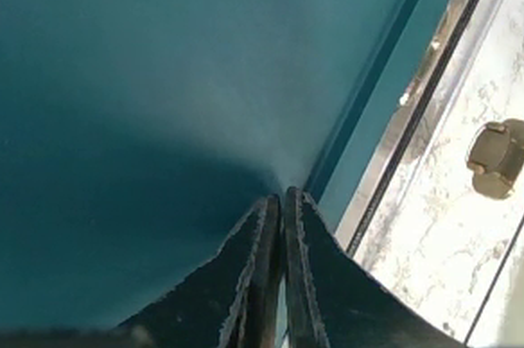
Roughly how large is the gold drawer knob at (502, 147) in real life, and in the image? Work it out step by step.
Real size ≈ 4.0 cm
Edge pixels: (479, 193), (518, 118)
Size in pixels = √((518 − 479)² + (193 − 118)²) = 85 px
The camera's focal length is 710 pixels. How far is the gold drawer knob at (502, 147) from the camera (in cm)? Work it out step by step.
Depth = focal length × real size ÷ size in pixels = 710 × 4.0 ÷ 85 = 33.4 cm
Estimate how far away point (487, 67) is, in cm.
36.1
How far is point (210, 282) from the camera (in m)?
0.099
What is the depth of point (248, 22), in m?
0.140
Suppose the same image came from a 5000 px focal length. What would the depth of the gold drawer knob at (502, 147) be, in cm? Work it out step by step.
Depth = focal length × real size ÷ size in pixels = 5000 × 4.0 ÷ 85 = 235.3 cm
